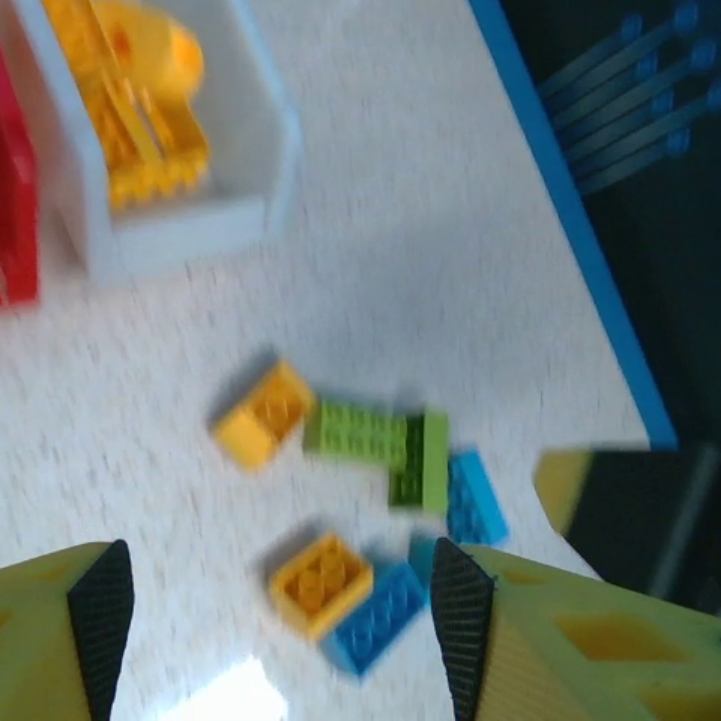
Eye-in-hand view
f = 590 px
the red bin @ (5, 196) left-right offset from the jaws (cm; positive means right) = -11
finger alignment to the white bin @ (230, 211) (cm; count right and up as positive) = -3, 0
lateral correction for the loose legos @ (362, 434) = right
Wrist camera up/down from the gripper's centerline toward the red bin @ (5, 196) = up
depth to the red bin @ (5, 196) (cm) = 24
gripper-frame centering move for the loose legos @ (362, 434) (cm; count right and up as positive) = 5, -12
